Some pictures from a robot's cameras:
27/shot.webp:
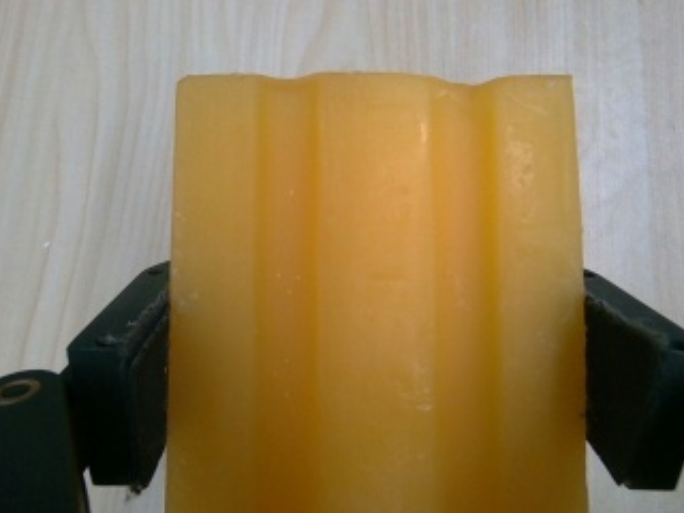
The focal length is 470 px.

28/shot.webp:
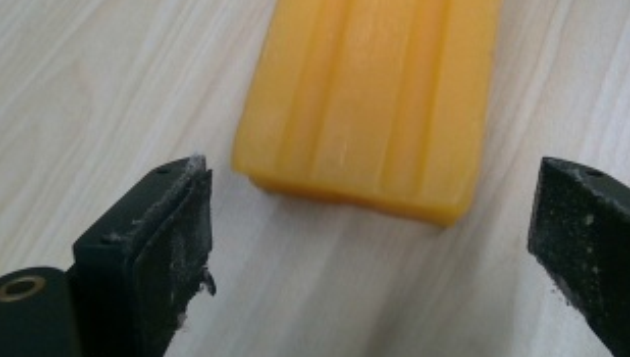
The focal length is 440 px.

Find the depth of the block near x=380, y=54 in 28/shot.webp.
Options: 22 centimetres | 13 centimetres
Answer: 13 centimetres
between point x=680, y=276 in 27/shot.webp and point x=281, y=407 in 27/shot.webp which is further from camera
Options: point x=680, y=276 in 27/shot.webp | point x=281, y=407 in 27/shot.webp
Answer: point x=680, y=276 in 27/shot.webp
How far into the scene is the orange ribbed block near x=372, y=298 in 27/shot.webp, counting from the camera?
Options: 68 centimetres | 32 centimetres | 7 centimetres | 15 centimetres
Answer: 7 centimetres
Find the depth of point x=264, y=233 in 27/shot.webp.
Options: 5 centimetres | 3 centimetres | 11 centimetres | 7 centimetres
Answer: 7 centimetres
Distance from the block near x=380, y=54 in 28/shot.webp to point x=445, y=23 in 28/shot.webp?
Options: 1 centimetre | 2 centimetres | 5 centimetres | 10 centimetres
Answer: 2 centimetres
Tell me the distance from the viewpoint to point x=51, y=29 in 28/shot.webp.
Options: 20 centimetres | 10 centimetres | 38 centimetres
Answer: 20 centimetres
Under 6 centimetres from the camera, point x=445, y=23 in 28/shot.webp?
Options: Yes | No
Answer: No
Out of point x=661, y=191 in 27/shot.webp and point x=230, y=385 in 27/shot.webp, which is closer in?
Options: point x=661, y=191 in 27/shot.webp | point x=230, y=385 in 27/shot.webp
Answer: point x=230, y=385 in 27/shot.webp
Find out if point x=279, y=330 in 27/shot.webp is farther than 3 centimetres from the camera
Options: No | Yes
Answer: Yes
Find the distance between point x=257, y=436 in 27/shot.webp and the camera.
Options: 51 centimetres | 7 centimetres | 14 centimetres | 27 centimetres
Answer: 7 centimetres
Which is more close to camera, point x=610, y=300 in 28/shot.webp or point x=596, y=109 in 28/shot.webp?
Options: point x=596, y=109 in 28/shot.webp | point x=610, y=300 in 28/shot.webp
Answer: point x=610, y=300 in 28/shot.webp
